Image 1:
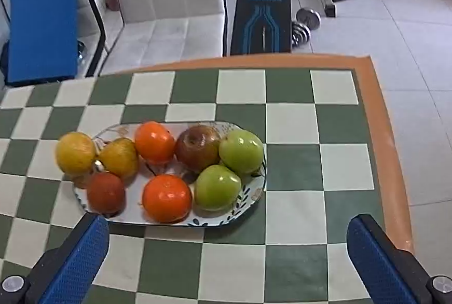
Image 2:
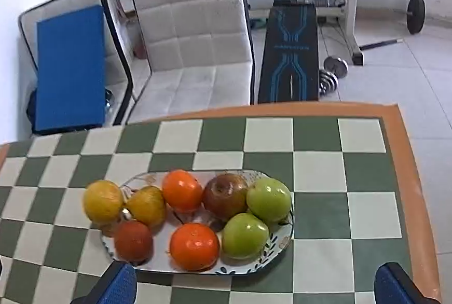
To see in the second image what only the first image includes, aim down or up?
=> down
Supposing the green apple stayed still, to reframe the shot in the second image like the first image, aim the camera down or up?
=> down
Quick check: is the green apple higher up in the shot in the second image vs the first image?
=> no
